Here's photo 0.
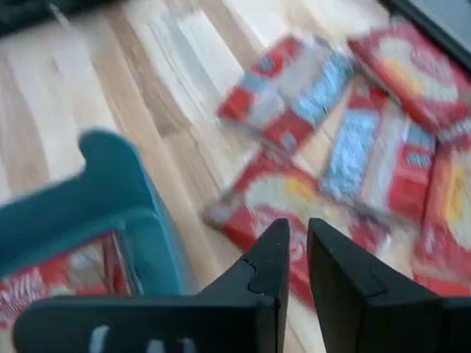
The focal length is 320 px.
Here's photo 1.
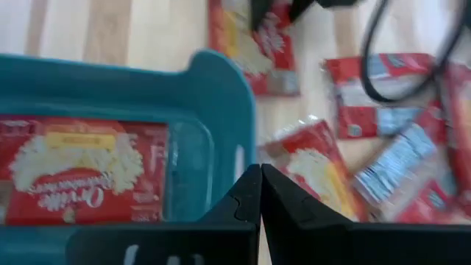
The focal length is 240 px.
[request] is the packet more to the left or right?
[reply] left
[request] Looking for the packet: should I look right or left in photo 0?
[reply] right
